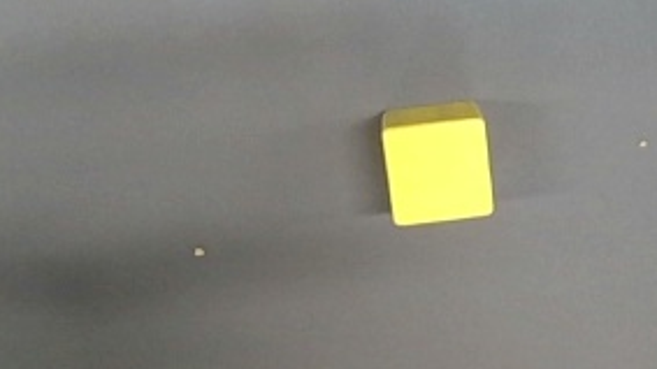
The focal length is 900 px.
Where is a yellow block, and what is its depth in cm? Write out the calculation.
Position in the image: (439, 170)
Edge pixels: (431, 108), (444, 220)
Size in pixels = √((444 − 431)² + (220 − 108)²) = 113 px
True size ≈ 5.6 cm
Depth = focal length × true size / size in pixels = 900 × 5.6 / 113 = 44.6 cm
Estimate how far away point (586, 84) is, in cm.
46.3
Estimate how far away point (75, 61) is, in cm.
46.0
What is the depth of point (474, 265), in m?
0.50
